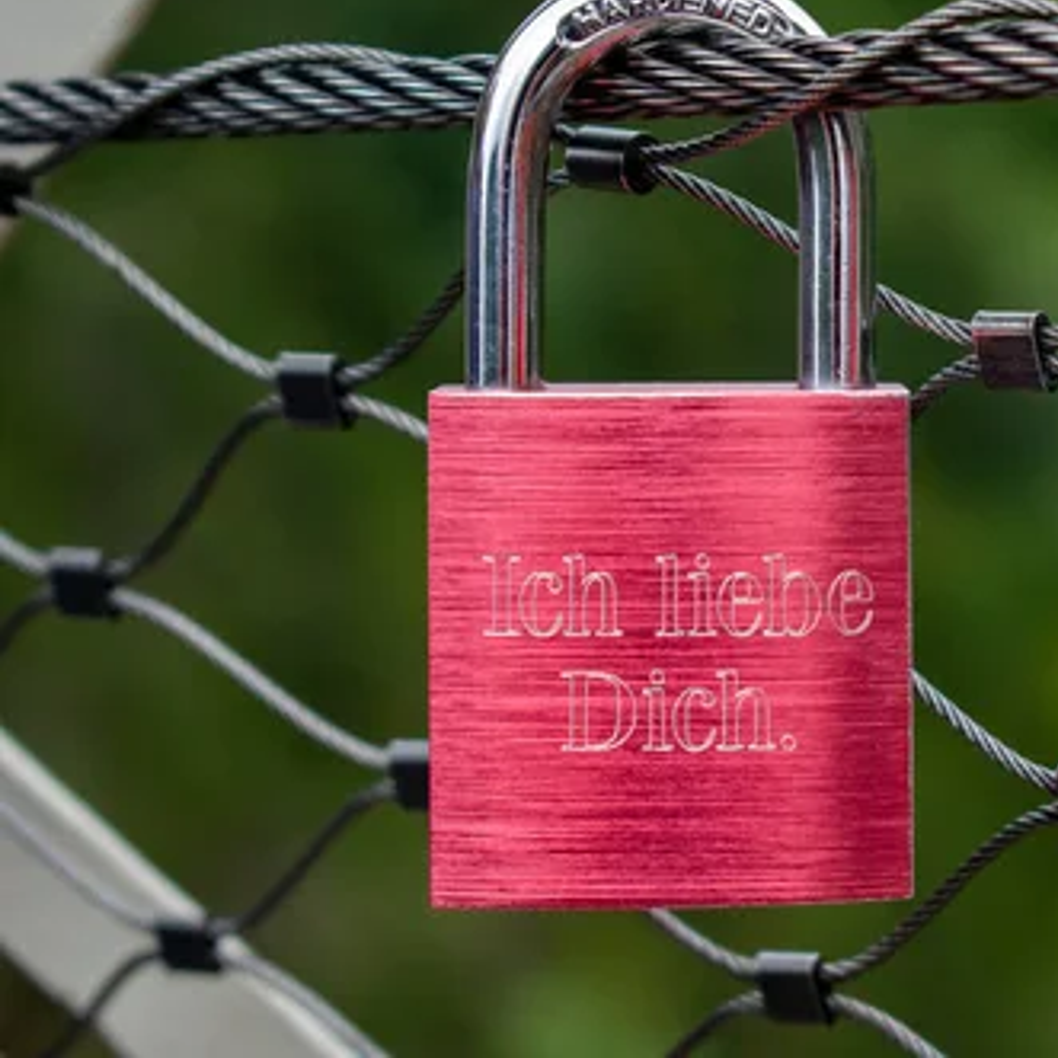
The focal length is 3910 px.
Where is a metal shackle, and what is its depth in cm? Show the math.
Pixel: (532, 142)
Opposite edges: (474, 119), (871, 228)
Span in pixels = √((871 − 474)² + (228 − 119)²) = 412 px
Real span ≈ 3.5 cm
Distance from the camera = focal length × real span ÷ span in pixels = 3910 × 3.5 ÷ 412 = 33.2 cm
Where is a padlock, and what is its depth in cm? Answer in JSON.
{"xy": [666, 544], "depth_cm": 31.6}
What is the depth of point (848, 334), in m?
0.331
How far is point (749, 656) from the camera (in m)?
0.315
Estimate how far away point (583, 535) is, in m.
0.317
